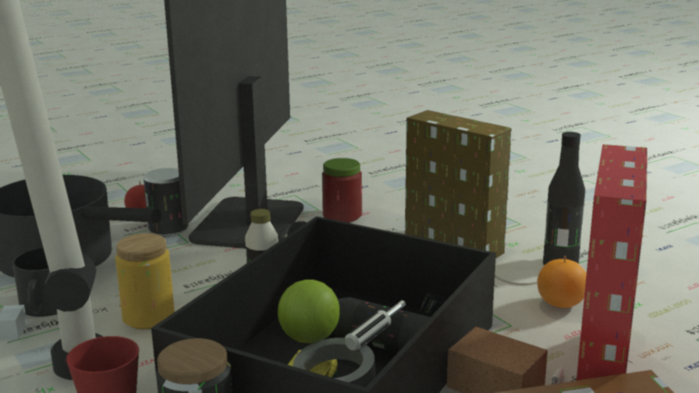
closest between the coaster at pixel (518,271) and the screwdriver at pixel (370,328) = the screwdriver
the box at pixel (457,180) depth value = 1.5 metres
lens-to-jar at pixel (342,189) distance = 1.7 metres
pixel (184,365) depth estimate = 1.0 metres
larger camera distance pixel (483,104) or pixel (326,251) = pixel (483,104)
closer to camera (pixel (360,294) vs pixel (610,163)) = pixel (610,163)
